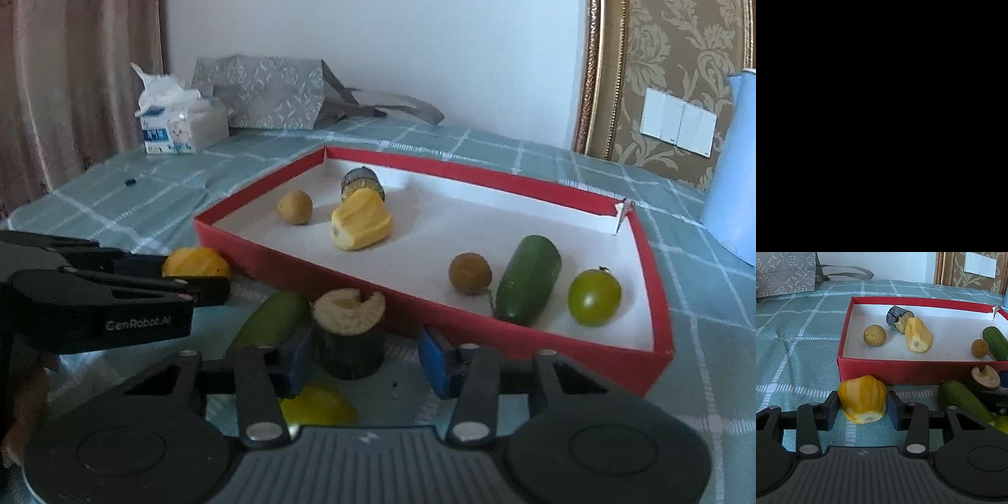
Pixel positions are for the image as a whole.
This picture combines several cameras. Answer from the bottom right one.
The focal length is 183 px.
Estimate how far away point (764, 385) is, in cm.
18.3
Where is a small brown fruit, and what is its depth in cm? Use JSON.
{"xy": [980, 348], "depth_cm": 21.5}
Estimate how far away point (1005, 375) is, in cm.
16.4
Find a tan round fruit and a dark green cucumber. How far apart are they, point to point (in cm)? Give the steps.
Tan round fruit: at (874, 335), depth: about 22.9 cm
Dark green cucumber: at (998, 343), depth: about 20.9 cm
Offset in the image plane: about 17.8 cm
Depth offset = 22.9 - 20.9 = 2.0 cm
Total distance = sqrt(offset in the image plane^2 + depth offset^2) = sqrt(17.8^2 + 2.0^2) = 17.9 cm
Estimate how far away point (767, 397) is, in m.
0.169
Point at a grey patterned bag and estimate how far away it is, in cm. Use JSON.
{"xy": [774, 270], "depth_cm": 41.2}
